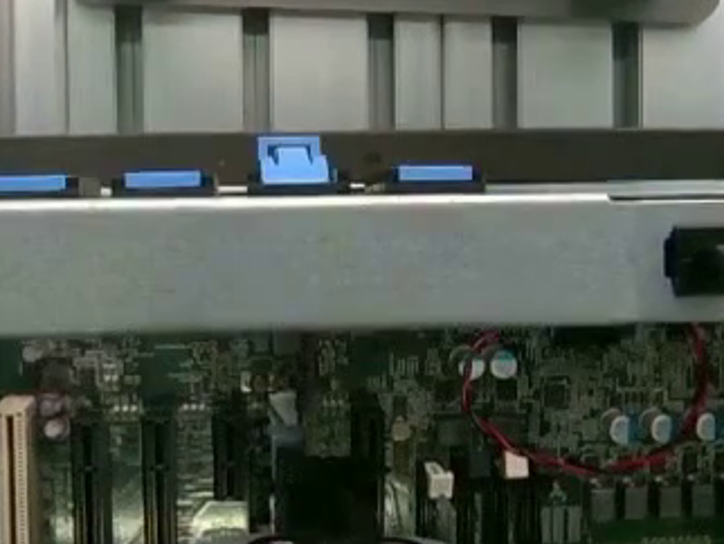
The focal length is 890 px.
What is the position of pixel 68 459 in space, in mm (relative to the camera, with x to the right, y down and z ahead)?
(-86, 55, 257)

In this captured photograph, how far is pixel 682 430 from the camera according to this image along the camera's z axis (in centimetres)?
28.2

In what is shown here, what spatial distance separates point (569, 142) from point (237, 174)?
102 mm

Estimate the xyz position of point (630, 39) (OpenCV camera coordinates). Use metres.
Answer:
(0.087, -0.076, 0.292)

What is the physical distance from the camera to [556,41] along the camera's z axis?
0.288m

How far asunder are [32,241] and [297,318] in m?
0.034

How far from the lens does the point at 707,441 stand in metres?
0.283

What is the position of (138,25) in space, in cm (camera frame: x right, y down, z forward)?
(-7.1, -7.8, 27.1)

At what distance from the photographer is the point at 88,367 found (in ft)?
0.843

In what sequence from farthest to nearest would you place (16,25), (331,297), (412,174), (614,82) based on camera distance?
(614,82), (16,25), (412,174), (331,297)

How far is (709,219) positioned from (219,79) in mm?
187

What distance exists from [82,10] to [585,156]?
0.163 meters

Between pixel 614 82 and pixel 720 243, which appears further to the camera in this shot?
pixel 614 82

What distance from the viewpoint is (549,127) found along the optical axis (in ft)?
0.949

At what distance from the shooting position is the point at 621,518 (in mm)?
280

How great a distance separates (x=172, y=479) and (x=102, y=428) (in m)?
0.026

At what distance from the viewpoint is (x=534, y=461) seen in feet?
0.875

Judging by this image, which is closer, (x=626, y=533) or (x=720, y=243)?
(x=720, y=243)

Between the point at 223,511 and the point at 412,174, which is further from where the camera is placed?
the point at 223,511

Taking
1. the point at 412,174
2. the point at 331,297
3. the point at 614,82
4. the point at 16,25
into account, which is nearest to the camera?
the point at 331,297

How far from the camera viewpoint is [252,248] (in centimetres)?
11.0

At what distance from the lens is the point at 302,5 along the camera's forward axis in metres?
0.272
